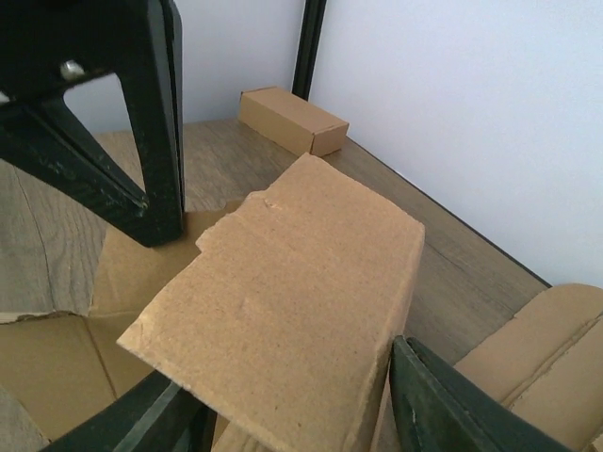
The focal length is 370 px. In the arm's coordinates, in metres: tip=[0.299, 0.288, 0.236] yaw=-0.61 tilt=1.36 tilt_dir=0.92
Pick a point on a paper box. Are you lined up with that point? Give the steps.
Paper box: pixel (66, 369)
Spot straight below the gripper: (305, 358)
Gap right in the picture ≈ -0.090 m
Gap up in the picture ≈ 0.030 m (as if seen from straight overhead; perspective puts the point's pixel below the landing spot)
Picture right, in the arm's axes = (cos(yaw), sin(yaw)) = (cos(-0.61), sin(-0.61)) = (0.820, -0.573)
Picture up, in the arm's axes = (-sin(yaw), cos(yaw)) = (0.573, 0.820)
Move = gap right * picture right + gap up * picture up = -0.090 * (0.820, -0.573) + 0.030 * (0.573, 0.820) = (-0.057, 0.076) m
New position = tip + move = (0.299, 0.288) + (-0.057, 0.076) = (0.242, 0.364) m
Length of the move = sqrt((-0.057)^2 + 0.076^2) = 0.095 m
Lined up (within 0.02 m)? 0.095 >= 0.02, so no
